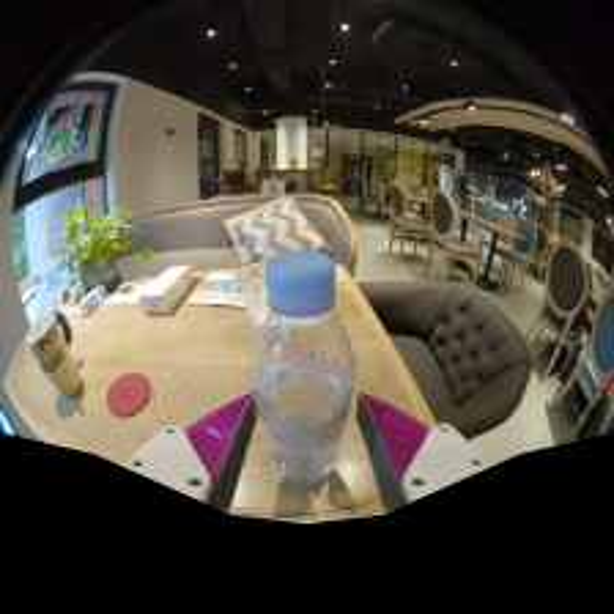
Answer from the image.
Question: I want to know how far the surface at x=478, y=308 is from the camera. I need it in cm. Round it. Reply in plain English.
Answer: From the lens, the surface at x=478, y=308 is about 59 cm away.

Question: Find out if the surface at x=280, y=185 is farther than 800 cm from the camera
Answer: Nope.

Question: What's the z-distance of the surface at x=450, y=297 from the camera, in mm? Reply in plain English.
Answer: The surface at x=450, y=297 lies at roughly 707 mm from the camera.

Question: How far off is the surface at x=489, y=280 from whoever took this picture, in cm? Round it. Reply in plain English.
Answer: The surface at x=489, y=280 is at a depth of 229 cm.

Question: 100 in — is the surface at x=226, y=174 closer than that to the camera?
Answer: Yep.

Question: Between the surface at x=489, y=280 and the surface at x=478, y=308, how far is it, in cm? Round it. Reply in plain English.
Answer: The distance from the surface at x=478, y=308 to the surface at x=489, y=280 is 242 cm.

